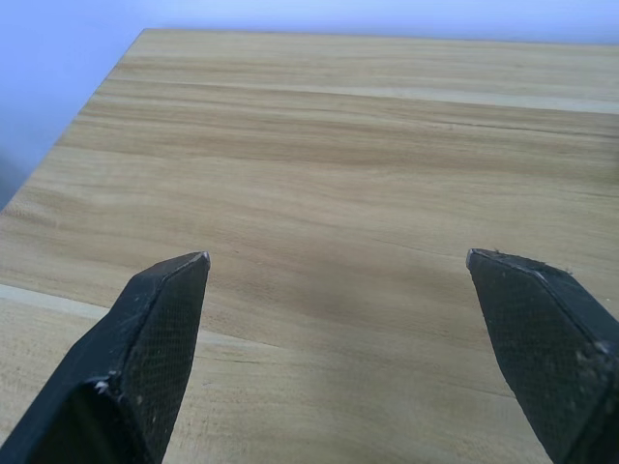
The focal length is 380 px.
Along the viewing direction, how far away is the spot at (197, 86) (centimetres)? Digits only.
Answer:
25.6
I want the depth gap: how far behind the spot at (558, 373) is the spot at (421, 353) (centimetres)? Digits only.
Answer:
7.7
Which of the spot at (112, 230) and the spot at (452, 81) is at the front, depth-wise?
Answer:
spot at (112, 230)
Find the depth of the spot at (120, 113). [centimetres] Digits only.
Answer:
24.8
